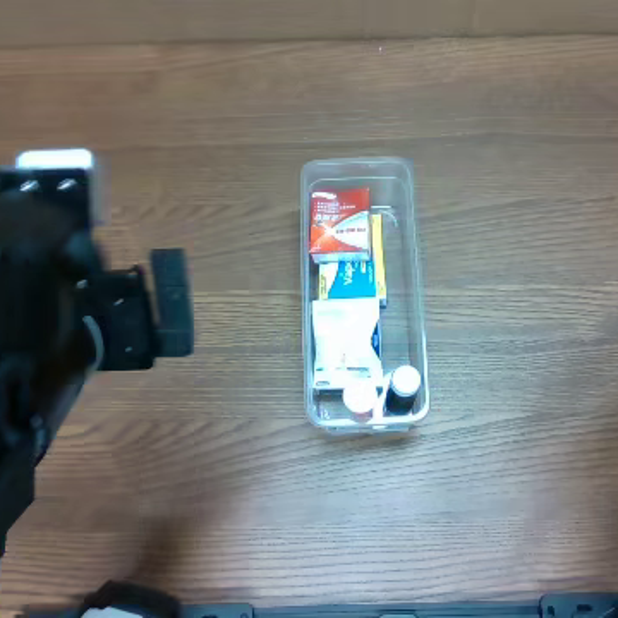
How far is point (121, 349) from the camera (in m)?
0.471
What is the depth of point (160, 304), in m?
0.481
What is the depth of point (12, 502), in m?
0.338
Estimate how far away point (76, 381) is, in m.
0.407
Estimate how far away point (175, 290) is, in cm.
47.7
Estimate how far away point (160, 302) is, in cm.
48.0
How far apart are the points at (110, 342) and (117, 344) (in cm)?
0.4
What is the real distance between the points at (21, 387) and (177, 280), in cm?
14.1
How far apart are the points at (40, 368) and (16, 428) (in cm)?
4.3
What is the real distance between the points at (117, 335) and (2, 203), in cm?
12.5
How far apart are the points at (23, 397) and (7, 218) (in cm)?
8.1
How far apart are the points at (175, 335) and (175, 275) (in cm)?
3.9
